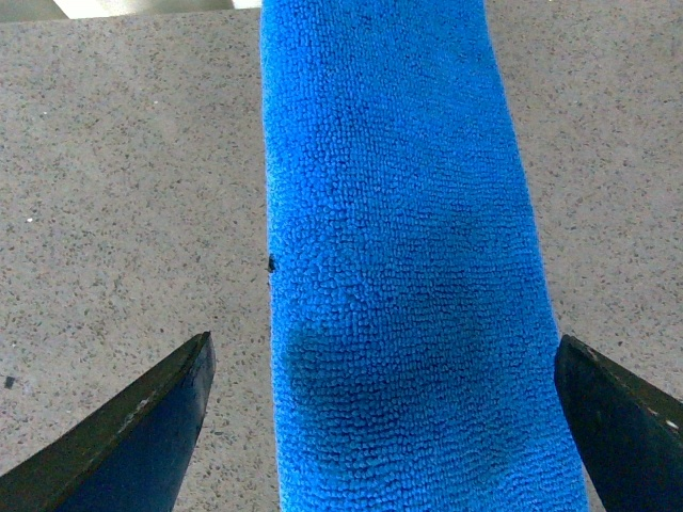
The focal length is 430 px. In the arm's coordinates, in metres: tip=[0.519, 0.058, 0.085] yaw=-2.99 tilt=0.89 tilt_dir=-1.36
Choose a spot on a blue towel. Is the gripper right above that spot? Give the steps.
Blue towel: pixel (416, 336)
Going straight down, the gripper lands at: (377, 357)
Gap right in the picture ≈ 0.011 m
Gap up in the picture ≈ 0.006 m
Picture right, in the arm's axes = (cos(yaw), sin(yaw)) = (cos(-2.99), sin(-2.99)) = (-0.989, -0.151)
Picture up, in the arm's axes = (-sin(yaw), cos(yaw)) = (0.151, -0.989)
Move = gap right * picture right + gap up * picture up = 0.011 * (-0.989, -0.151) + 0.006 * (0.151, -0.989) = (-0.010, -0.008) m
Goal = tip + move = (0.519, 0.058) + (-0.010, -0.008) = (0.509, 0.050) m
Length of the move = sqrt((-0.010)^2 + (-0.008)^2) = 0.013 m
Lined up (within 0.02 m)? 0.013 < 0.02, so yes
